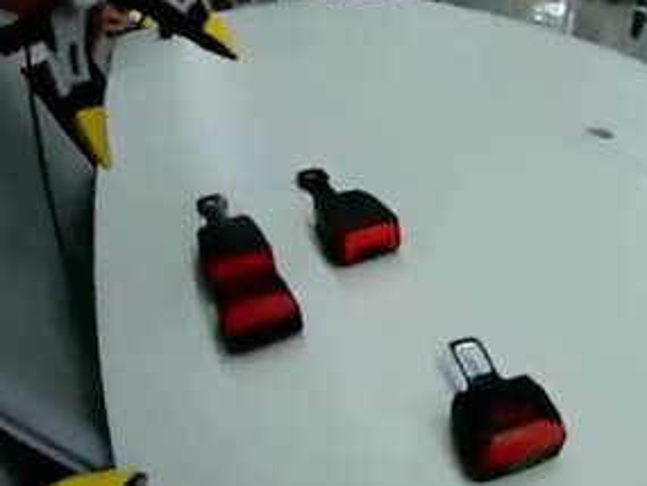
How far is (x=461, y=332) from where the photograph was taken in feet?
0.974

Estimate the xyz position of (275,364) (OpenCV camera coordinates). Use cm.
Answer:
(-3.1, 7.4, 28.9)

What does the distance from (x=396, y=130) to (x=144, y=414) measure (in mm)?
437

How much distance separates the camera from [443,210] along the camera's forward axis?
419mm

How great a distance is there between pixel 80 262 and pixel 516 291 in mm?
394

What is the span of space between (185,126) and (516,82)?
0.541m

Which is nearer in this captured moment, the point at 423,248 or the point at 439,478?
the point at 439,478

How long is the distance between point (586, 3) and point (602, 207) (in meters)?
4.979

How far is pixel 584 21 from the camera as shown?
12.978 ft

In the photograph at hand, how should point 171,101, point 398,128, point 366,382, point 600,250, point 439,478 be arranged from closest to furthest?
point 439,478 < point 366,382 < point 600,250 < point 398,128 < point 171,101

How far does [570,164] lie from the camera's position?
48.4 centimetres

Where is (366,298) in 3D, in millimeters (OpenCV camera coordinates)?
(30, 39, 331)

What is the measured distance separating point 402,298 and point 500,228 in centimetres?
12.5

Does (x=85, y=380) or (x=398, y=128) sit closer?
(x=85, y=380)

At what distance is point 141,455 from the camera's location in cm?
24.0

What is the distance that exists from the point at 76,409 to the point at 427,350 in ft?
0.765

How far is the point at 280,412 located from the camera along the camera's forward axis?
0.854 feet

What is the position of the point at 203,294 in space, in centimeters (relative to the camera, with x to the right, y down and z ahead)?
(-9.1, 3.7, 35.0)

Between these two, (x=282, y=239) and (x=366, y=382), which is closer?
(x=366, y=382)

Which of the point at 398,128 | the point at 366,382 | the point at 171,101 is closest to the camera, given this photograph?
the point at 366,382

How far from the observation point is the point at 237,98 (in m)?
0.725

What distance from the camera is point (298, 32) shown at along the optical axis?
1.164m

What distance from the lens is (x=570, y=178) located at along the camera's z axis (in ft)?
1.506
